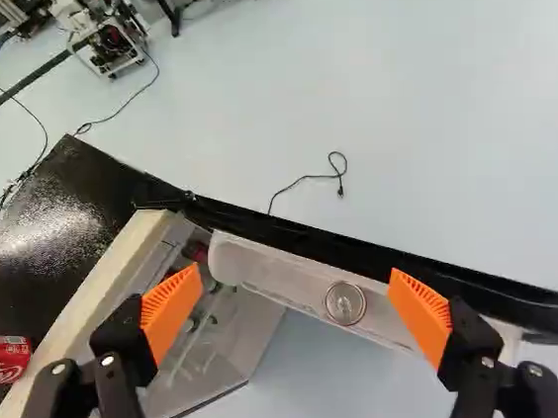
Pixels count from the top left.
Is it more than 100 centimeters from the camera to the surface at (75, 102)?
yes
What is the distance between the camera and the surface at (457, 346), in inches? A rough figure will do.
4 inches
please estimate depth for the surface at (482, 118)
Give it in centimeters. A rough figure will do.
112 centimeters
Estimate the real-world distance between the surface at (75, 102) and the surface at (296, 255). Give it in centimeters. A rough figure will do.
320 centimeters
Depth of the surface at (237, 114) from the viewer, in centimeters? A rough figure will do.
168 centimeters
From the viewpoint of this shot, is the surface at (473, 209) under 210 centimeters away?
yes
